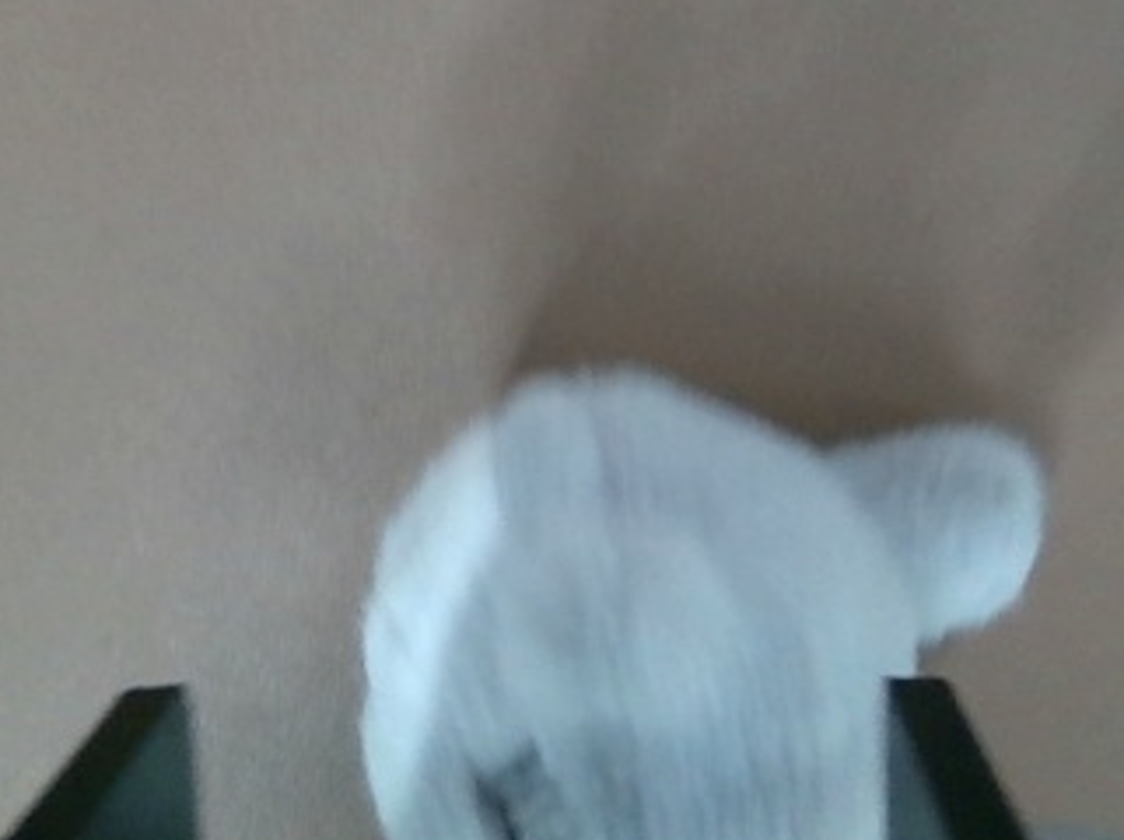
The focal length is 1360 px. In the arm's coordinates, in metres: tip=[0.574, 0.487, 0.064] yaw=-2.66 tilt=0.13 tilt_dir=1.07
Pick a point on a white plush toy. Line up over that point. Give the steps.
White plush toy: pixel (639, 729)
Spot straight below the gripper: (538, 718)
Offset right in the picture ~ 0.013 m
Offset up in the picture ~ 0.003 m
Picture right, in the arm's axes = (cos(yaw), sin(yaw)) = (cos(-2.66), sin(-2.66)) = (-0.886, -0.463)
Picture up, in the arm's axes = (-sin(yaw), cos(yaw)) = (0.463, -0.886)
Move = offset right * picture right + offset up * picture up = 0.013 * (-0.886, -0.463) + 0.003 * (0.463, -0.886) = (-0.010, -0.009) m
Target = tip + move = (0.574, 0.487) + (-0.010, -0.009) = (0.564, 0.478) m
Distance to move = sqrt((-0.010)**2 + (-0.009)**2) = 0.013 m
Lined up before moving (within 0.02 m)? 0.013 < 0.02, so yes
